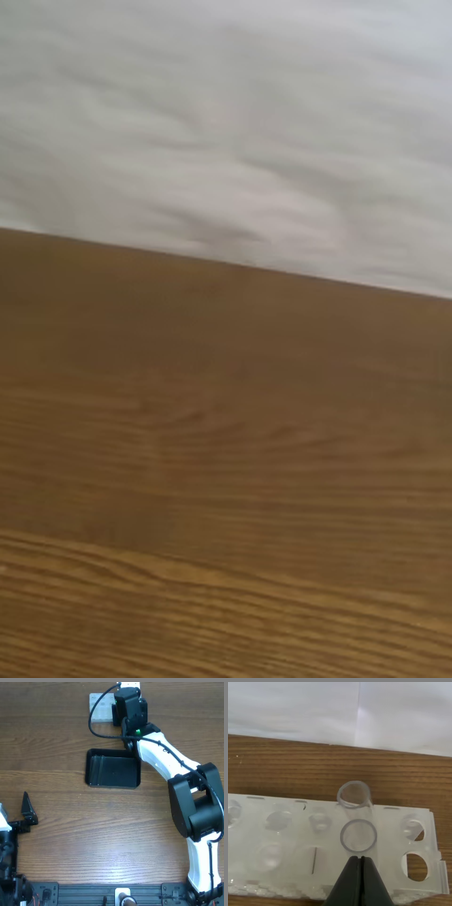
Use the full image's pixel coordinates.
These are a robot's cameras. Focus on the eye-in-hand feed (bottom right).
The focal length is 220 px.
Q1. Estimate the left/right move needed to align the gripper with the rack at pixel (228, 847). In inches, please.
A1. Left: 3.1 in.

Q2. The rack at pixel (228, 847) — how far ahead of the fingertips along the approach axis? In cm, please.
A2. 2.7 cm.

